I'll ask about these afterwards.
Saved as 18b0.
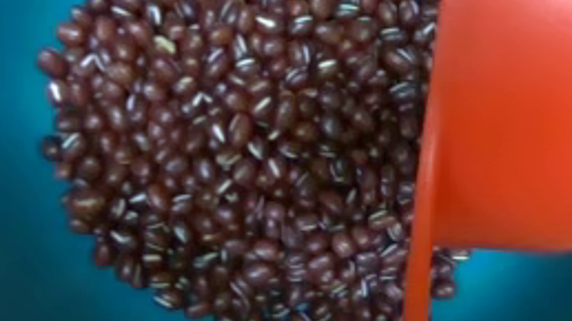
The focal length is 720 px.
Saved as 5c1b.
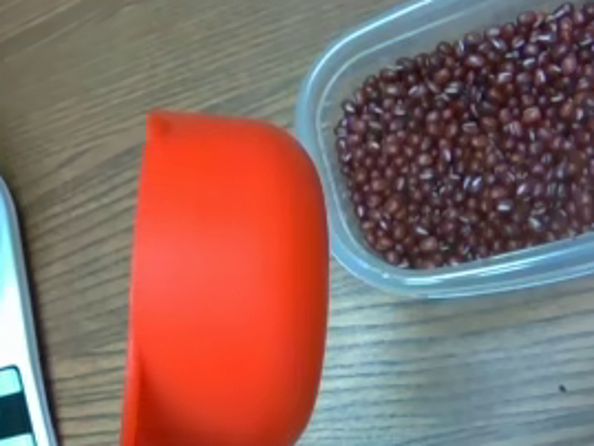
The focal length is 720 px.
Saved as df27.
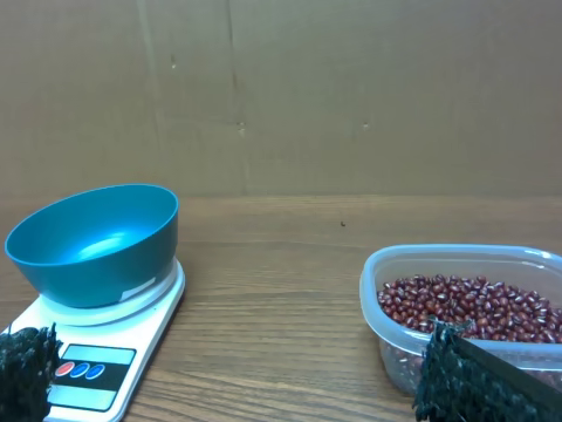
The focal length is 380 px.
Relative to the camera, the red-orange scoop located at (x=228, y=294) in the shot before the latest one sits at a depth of 0.09 meters.
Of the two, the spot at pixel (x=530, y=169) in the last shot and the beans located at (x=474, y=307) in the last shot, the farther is the spot at pixel (x=530, y=169) in the last shot.
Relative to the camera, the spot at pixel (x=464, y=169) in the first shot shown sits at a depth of 0.09 meters.
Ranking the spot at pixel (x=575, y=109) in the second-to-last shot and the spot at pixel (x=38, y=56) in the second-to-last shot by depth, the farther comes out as the spot at pixel (x=38, y=56) in the second-to-last shot.
